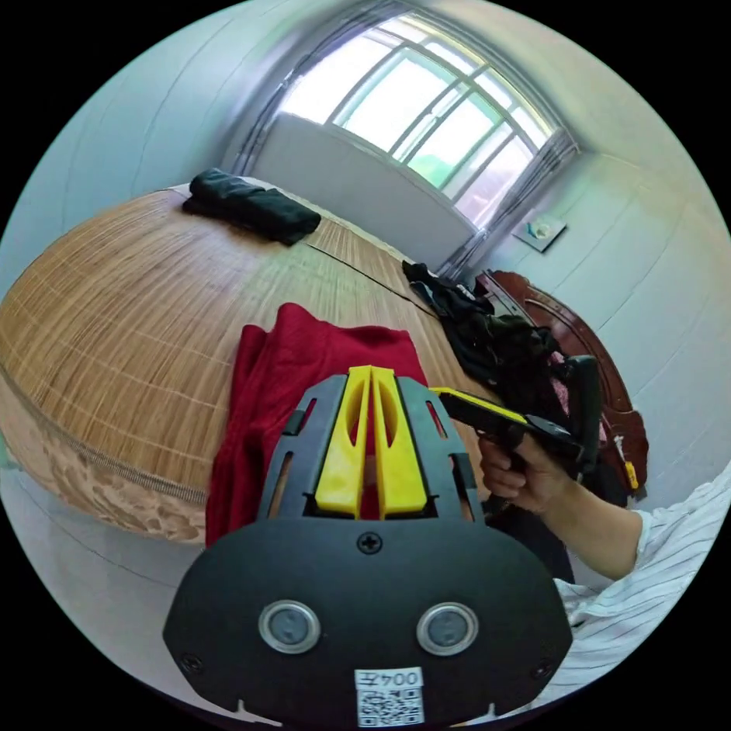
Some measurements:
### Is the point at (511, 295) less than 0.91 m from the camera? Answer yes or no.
No.

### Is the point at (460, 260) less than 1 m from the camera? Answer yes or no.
No.

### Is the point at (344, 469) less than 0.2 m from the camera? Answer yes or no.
Yes.

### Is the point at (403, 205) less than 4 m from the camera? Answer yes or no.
Yes.

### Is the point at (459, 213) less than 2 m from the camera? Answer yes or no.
No.

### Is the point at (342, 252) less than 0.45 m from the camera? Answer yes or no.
No.

